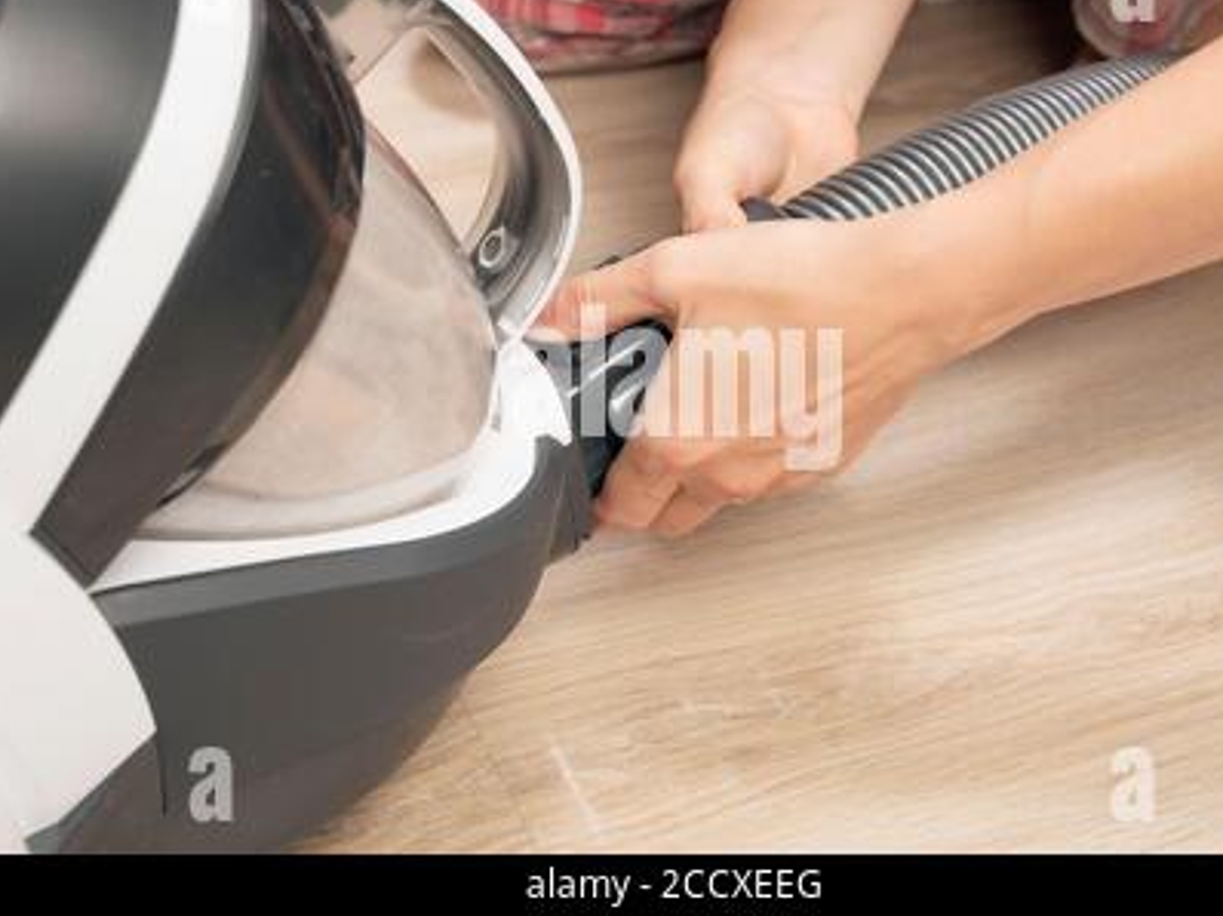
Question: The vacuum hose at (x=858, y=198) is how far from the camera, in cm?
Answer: 99.3 centimeters

